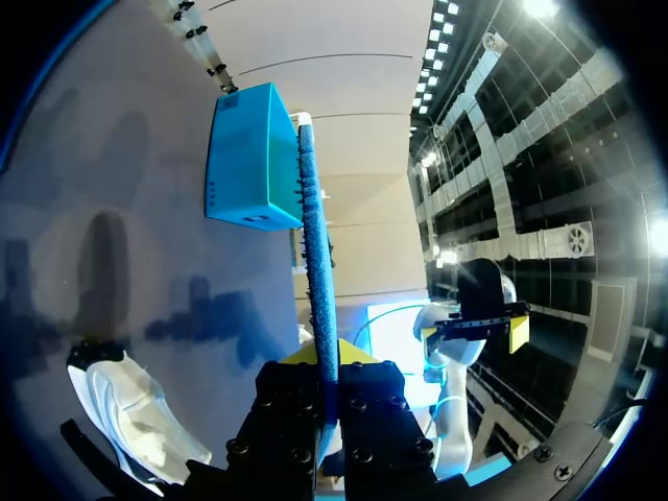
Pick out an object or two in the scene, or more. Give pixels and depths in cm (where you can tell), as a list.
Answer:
- teal box (245, 157): 36.8 cm
- sneaker (125, 407)
- insole (316, 240)

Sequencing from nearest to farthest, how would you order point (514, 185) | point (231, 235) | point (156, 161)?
1. point (156, 161)
2. point (231, 235)
3. point (514, 185)

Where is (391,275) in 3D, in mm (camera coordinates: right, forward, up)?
(662, 2379, -213)

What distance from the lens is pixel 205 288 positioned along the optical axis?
1.205 ft

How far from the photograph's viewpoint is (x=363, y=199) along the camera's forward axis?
2.595 m

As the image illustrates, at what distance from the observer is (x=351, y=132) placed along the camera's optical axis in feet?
7.369

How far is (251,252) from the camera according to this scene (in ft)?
1.956

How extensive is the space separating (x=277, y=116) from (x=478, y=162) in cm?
514.1

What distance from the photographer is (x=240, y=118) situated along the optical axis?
0.368 metres

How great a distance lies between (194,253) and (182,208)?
8.5 cm

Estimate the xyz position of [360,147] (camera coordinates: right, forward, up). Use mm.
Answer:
(341, 2401, 1291)

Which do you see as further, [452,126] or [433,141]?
[433,141]

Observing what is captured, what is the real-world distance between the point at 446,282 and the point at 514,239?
274.5cm

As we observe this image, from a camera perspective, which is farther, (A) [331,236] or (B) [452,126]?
(B) [452,126]

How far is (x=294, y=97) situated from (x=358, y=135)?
0.854 m

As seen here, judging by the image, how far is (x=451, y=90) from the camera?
3.857 metres

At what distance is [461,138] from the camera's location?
4229mm

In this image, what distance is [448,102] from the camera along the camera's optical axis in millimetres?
4193
